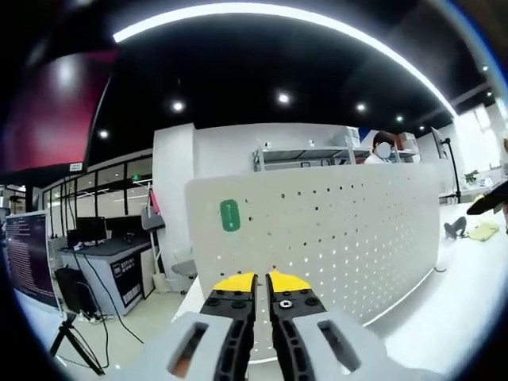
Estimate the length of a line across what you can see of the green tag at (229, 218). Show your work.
Real span: about 4.3 cm
Edge pixels: (227, 200), (232, 231)
Apparent span = sqrt((232 - 227)^2 + (231 - 200)^2) = 31 px
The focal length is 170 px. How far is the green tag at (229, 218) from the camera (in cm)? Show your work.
Distance from the camera = focal length * real span / apparent span = 170 * 4.3 / 31 = 23.6 cm
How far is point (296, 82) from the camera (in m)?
2.295
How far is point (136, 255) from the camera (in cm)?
159.7
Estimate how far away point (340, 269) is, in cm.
24.4
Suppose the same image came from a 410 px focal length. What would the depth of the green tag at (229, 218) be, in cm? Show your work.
Distance from the camera = focal length * real span / apparent span = 410 * 4.3 / 31 = 56.9 cm
